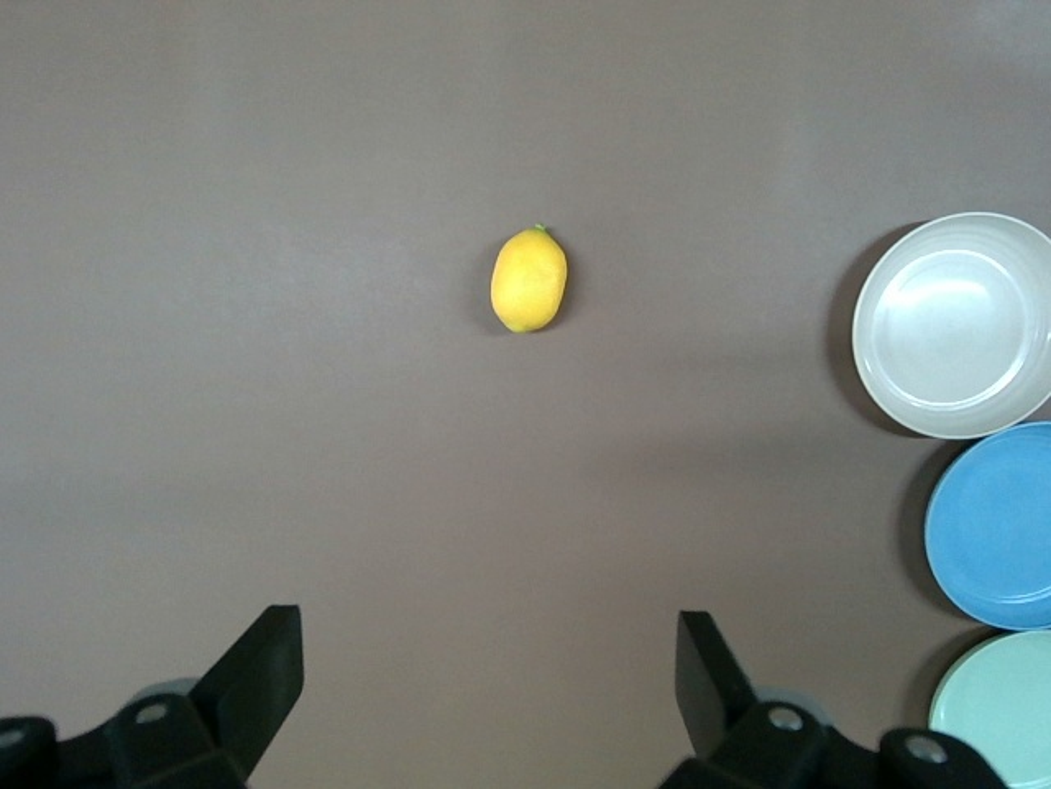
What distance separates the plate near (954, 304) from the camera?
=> 56.3 cm
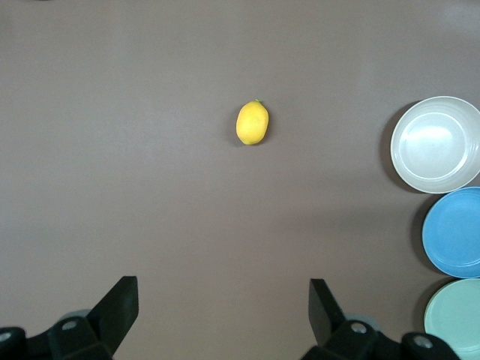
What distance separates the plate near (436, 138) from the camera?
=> 59.9 cm
